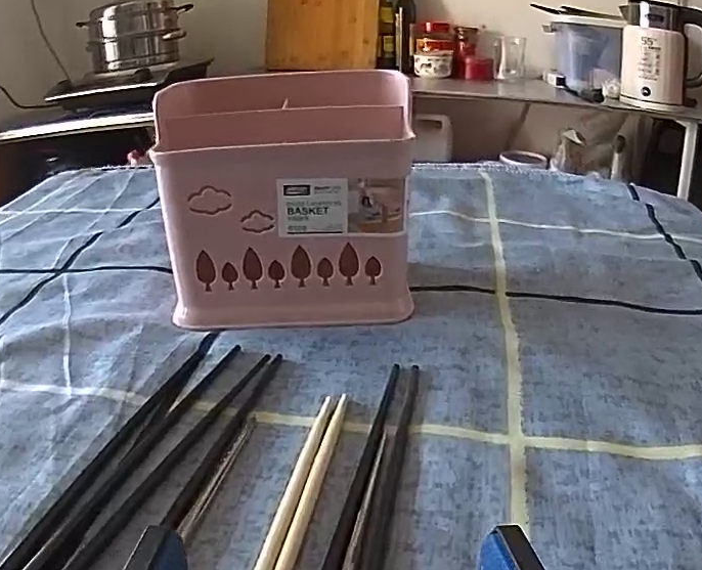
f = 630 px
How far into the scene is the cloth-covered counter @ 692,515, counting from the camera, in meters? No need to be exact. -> 0.22 m
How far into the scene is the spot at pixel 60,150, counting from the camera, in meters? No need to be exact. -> 1.52 m
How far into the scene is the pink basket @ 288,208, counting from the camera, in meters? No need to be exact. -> 0.35 m
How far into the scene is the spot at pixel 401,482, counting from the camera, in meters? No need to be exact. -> 0.24 m
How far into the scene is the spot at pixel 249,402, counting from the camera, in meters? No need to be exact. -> 0.29 m
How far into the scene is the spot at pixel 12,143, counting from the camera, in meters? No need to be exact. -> 1.51 m
